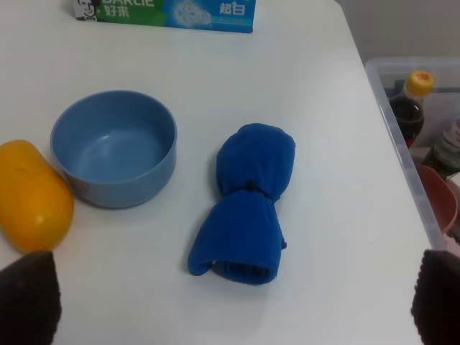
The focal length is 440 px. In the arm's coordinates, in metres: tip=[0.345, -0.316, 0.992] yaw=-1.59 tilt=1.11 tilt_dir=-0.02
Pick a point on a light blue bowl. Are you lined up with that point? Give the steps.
Light blue bowl: pixel (114, 154)
Spot straight below the gripper: below the image
Offset right in the image ~ -0.110 m
Offset up in the image ~ 0.259 m
Image right, in the arm's axes = (cos(yaw), sin(yaw)) = (cos(-1.59), sin(-1.59)) = (-0.019, -1.000)
Image up, in the arm's axes = (-sin(yaw), cos(yaw)) = (1.000, -0.019)
Move = offset right * image right + offset up * image up = -0.110 * (-0.019, -1.000) + 0.259 * (1.000, -0.019) = (0.261, 0.105) m
New position = tip + move = (0.345, -0.316) + (0.261, 0.105) = (0.606, -0.211) m
Length of the move = sqrt(0.261**2 + 0.105**2) = 0.281 m
Lined up (within 0.02 m)? 0.281 >= 0.02, so no
